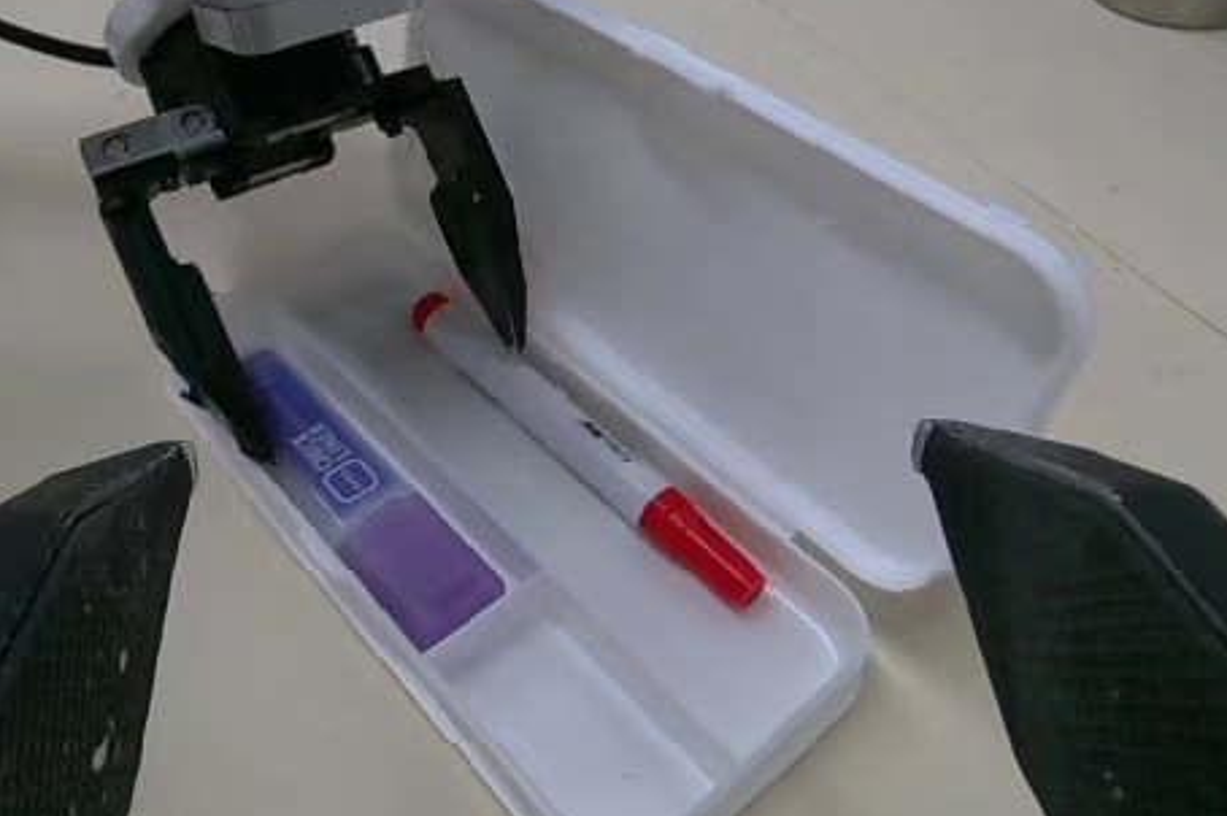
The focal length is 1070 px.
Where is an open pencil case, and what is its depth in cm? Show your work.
Location: (879, 314)
Opposite edges: (419, 704), (792, 106)
Span in pixels = sqrt((792 - 419)^2 + (704 - 106)^2) = 705 px
Physical span: about 15.5 cm
Distance from the camera = focal length * physical span / span in pixels = 1070 * 15.5 / 705 = 23.5 cm
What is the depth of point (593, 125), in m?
0.272
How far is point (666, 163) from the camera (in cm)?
25.7
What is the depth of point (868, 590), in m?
0.254
